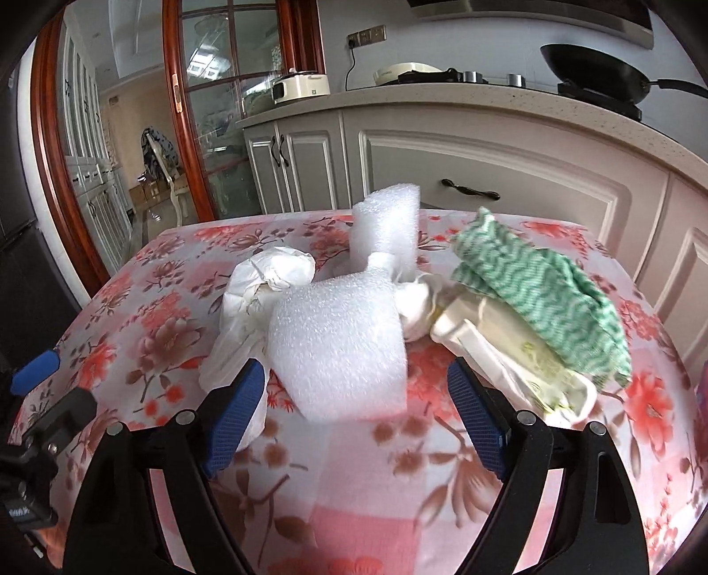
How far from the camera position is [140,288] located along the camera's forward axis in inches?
11.74

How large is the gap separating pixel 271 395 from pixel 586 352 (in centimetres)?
18.7

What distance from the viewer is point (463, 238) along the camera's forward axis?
0.145m

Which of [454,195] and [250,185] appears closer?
[454,195]

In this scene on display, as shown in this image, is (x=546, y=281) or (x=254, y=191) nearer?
(x=546, y=281)

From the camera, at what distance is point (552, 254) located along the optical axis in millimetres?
116

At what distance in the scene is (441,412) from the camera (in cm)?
14.7

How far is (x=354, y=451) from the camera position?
0.134 m

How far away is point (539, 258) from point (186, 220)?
2874 millimetres

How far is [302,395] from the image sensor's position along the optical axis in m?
0.125

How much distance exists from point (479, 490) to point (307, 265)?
0.178 m

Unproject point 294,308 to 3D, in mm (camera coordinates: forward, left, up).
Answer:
(132, 30, -8)

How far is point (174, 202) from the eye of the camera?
2059mm

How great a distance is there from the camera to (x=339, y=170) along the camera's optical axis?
0.743 m

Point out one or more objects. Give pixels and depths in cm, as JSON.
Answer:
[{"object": "floral tablecloth", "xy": [354, 486], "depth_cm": 11.7}, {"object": "green-white wavy cloth", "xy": [544, 292], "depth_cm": 11.3}, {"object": "white foam sheet", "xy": [340, 340], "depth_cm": 11.5}, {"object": "cream wrapper", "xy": [509, 354], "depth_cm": 12.2}, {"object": "crumpled white paper wad", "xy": [265, 283], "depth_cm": 17.0}]

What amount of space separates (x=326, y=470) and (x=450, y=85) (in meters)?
0.542

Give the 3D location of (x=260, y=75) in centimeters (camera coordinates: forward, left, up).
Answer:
(112.8, 55.0, 125.1)

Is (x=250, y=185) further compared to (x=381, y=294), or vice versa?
(x=250, y=185)
